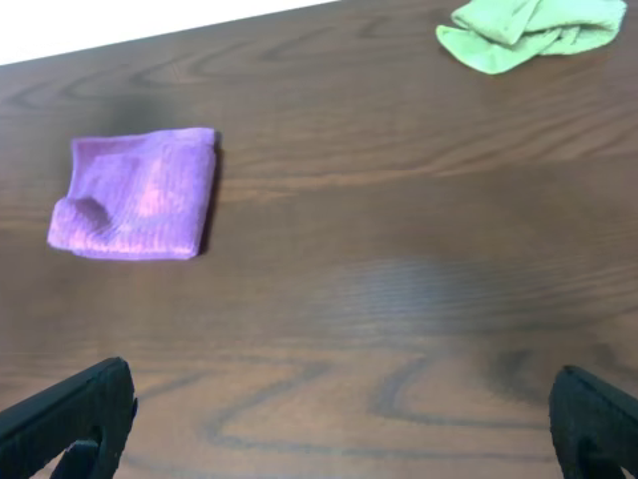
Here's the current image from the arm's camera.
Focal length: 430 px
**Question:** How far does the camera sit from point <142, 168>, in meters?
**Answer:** 0.485 meters

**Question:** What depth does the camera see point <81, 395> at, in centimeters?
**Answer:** 8.0 centimeters

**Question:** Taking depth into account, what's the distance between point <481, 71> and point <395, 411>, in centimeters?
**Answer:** 38.7 centimeters

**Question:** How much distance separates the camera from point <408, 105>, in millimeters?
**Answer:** 485 millimeters

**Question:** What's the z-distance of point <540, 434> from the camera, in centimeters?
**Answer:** 29.5 centimeters

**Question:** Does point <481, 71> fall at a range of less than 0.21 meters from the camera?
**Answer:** no

